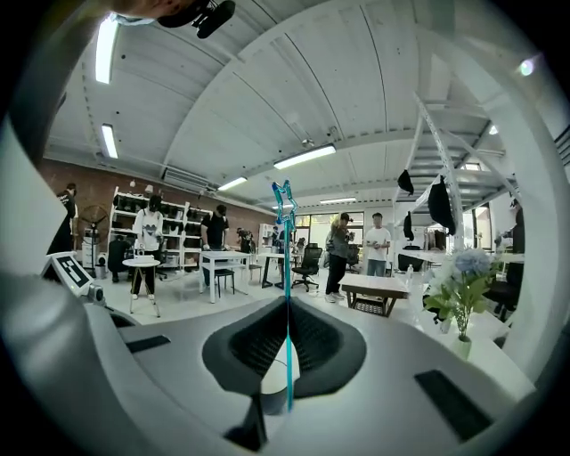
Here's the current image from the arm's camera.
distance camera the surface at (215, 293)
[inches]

Roughly 95.4 inches

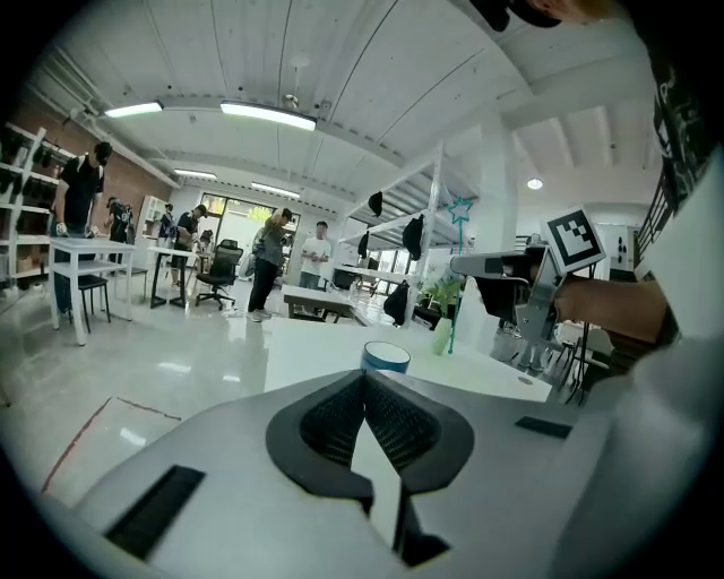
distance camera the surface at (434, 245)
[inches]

Roughly 71.2 inches

